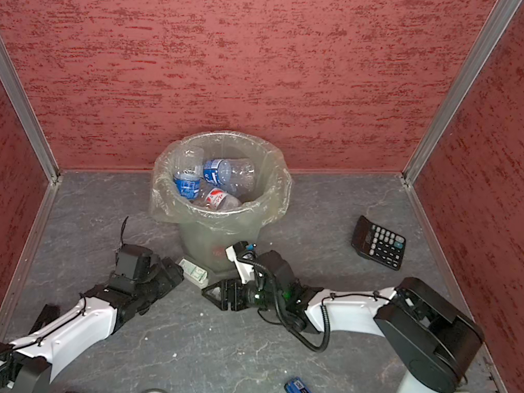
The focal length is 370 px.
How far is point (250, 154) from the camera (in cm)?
93.0
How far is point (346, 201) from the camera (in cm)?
116.6
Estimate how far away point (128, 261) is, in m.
0.700
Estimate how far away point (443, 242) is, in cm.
110.6
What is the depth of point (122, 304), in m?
0.643
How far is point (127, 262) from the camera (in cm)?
70.0
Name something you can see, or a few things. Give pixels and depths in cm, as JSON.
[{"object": "black calculator", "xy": [389, 247], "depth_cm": 103.9}, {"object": "clear plastic bin liner", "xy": [267, 196], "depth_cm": 80.1}]
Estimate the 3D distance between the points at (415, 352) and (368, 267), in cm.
55.6
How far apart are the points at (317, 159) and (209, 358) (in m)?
0.713
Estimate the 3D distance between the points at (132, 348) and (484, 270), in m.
0.887
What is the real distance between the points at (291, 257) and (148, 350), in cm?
44.6
